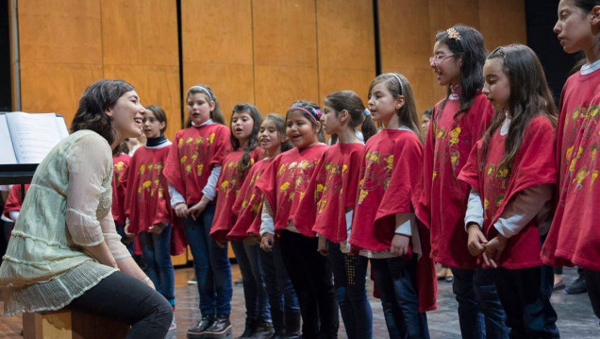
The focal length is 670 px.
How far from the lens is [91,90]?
2.68m

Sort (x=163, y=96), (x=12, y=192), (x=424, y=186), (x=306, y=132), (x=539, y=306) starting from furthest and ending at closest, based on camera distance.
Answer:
(x=163, y=96) → (x=12, y=192) → (x=306, y=132) → (x=424, y=186) → (x=539, y=306)

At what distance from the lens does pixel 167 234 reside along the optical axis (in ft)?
15.6

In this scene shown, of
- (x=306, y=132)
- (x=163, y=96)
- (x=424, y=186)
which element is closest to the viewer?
(x=424, y=186)

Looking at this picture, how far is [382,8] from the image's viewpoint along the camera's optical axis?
825 centimetres

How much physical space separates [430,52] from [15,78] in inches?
190

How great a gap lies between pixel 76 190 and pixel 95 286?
1.12ft

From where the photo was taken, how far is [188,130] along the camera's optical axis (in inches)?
186

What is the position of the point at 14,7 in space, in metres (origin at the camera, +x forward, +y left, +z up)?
(6.73, 2.86, 1.63)

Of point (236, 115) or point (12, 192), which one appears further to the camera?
point (12, 192)

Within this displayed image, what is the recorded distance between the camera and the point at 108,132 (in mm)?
2643

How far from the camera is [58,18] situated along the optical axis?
22.6 feet

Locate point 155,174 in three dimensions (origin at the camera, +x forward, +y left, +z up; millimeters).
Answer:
(4797, 1035, -34)

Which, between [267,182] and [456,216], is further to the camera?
[267,182]

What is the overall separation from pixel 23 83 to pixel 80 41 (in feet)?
2.40

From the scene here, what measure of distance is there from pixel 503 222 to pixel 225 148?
2.54 metres

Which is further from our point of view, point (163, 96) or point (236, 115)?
point (163, 96)

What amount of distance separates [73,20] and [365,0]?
3.44 meters

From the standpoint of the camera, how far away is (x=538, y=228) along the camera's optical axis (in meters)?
2.33

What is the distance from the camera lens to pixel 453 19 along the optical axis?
8.49m

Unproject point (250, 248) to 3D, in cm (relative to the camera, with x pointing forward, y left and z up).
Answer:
(414, 31, -49)

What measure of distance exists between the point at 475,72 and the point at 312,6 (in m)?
5.51

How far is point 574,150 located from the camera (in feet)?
6.61
